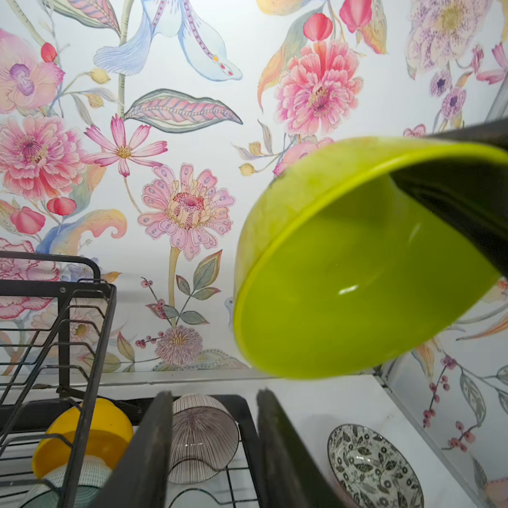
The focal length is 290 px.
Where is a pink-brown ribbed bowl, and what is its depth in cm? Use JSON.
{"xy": [203, 435], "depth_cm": 40.0}
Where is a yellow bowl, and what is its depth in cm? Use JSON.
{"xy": [110, 428], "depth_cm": 31.5}
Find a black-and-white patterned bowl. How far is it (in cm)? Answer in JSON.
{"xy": [372, 466], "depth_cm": 41.9}
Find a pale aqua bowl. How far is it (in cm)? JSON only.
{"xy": [94, 476], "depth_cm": 26.8}
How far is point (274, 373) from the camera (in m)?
0.118
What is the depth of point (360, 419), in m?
0.510
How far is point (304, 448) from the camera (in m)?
0.070
